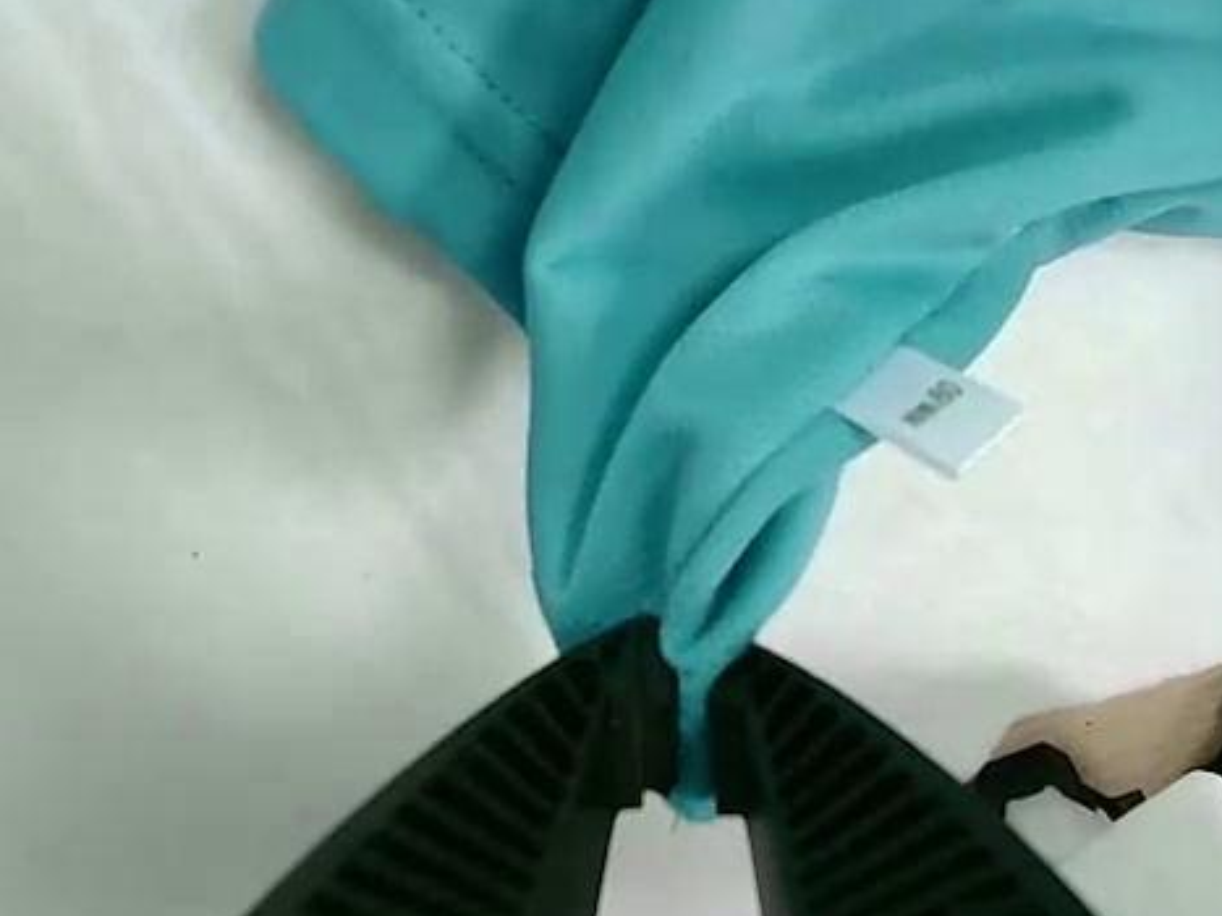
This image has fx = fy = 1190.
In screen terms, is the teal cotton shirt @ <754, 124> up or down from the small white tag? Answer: up
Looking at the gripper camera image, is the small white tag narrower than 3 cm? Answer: yes
